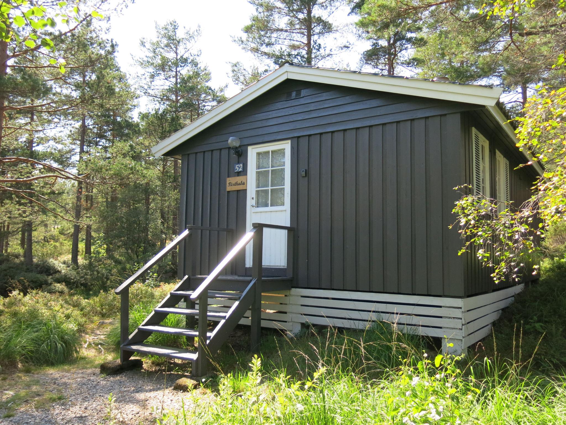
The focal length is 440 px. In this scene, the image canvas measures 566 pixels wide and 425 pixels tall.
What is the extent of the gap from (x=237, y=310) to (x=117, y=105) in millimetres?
12306

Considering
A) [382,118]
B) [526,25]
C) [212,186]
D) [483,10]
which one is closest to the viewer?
[483,10]

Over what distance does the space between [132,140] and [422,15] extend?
48.3 ft

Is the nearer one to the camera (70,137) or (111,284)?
(111,284)

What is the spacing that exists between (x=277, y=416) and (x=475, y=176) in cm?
450

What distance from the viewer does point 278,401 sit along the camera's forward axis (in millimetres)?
2555

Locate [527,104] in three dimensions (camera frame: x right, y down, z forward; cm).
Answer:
(231, -102, 412)

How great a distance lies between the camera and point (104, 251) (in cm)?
1919

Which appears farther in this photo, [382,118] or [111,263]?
[111,263]

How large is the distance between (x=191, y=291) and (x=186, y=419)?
3250mm

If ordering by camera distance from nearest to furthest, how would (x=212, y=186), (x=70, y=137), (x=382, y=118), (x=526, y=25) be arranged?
(x=382, y=118) < (x=212, y=186) < (x=526, y=25) < (x=70, y=137)

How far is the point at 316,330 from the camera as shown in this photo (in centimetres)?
599

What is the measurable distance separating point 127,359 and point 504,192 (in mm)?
6606

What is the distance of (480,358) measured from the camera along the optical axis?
4883 mm

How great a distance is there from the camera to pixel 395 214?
5.54 m

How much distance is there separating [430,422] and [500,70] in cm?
1377

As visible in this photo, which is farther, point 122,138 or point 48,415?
point 122,138

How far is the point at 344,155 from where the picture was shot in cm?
604

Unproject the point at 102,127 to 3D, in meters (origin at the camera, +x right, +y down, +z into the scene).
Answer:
(-9.10, -4.31, 22.09)

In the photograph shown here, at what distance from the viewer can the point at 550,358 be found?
4.67m

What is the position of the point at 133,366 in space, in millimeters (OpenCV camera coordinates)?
(-1761, 1820, 5160)

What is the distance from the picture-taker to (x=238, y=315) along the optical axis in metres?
5.11

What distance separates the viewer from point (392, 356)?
4.12 metres
